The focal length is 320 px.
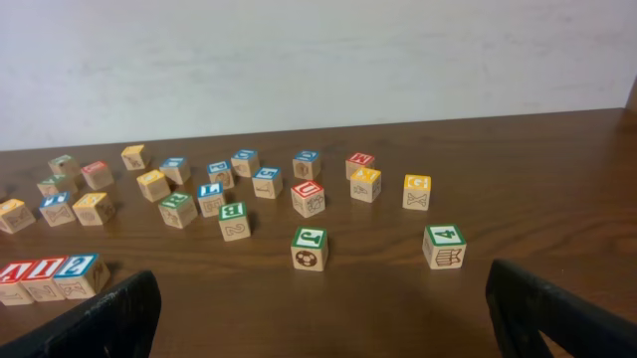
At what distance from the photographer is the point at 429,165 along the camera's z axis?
473 millimetres

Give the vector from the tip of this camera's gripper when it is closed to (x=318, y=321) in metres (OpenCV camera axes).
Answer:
(0.003, 0.086, 0.176)

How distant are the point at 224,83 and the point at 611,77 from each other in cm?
69.0

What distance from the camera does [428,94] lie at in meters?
0.588

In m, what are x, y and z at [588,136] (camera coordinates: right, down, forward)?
(0.436, -0.065, 0.509)

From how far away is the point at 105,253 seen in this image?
0.364 metres

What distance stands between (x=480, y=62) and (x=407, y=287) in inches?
17.69

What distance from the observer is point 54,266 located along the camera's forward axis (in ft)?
1.017

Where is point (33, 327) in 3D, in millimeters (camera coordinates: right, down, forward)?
(-253, 135, 288)

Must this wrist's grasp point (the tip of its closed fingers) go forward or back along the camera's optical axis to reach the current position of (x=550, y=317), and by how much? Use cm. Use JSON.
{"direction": "back", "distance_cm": 2.5}

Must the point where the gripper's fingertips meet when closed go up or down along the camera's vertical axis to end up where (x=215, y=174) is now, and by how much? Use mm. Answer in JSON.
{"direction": "up", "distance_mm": 39}

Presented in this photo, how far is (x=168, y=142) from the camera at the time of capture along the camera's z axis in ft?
2.039

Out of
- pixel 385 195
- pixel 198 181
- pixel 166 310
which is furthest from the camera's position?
pixel 198 181

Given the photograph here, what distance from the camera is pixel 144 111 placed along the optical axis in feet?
1.993

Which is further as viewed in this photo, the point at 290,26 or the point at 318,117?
the point at 318,117

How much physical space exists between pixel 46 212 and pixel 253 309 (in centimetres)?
31.6

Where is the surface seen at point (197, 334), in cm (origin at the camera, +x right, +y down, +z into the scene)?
(-9.8, 13.2, 26.9)

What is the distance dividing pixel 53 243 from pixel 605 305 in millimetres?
569

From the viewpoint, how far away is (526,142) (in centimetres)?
51.0

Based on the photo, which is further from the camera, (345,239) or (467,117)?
(467,117)

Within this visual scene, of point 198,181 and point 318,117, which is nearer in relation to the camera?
point 198,181

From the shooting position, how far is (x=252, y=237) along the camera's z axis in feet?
1.210

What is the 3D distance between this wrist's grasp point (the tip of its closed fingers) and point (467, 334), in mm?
215

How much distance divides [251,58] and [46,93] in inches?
15.42

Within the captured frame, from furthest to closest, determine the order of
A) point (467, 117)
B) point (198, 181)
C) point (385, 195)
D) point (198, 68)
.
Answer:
point (467, 117) → point (198, 68) → point (198, 181) → point (385, 195)

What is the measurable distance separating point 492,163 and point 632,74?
35.9 cm

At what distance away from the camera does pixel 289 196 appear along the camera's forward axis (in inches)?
17.02
